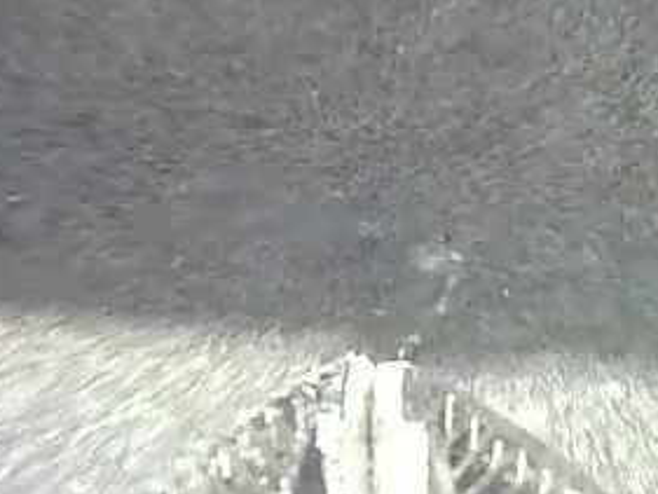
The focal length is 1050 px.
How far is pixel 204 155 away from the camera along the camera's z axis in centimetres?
17.4

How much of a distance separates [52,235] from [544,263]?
79mm

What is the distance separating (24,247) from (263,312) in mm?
39

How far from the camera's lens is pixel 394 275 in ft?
0.566

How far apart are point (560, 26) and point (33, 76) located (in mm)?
85

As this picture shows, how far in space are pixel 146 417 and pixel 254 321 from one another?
2.3 cm

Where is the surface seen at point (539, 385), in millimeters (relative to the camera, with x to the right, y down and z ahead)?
(35, 23, 171)

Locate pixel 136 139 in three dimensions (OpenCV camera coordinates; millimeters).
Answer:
(-30, -17, 174)

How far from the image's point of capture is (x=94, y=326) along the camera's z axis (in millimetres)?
176

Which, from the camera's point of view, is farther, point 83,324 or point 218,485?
point 83,324

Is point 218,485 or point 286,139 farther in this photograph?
point 286,139

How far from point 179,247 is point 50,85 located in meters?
0.033

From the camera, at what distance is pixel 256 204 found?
173 mm

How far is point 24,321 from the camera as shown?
17.6 cm

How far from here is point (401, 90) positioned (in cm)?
17.1

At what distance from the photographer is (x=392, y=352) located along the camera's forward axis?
0.567ft

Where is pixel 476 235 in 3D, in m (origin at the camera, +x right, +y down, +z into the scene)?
(0.024, -0.002, 0.171)

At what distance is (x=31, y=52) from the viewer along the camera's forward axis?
0.577ft

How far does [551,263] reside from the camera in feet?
0.558

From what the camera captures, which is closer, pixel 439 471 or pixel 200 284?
pixel 439 471

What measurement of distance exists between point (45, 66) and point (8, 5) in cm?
1.1
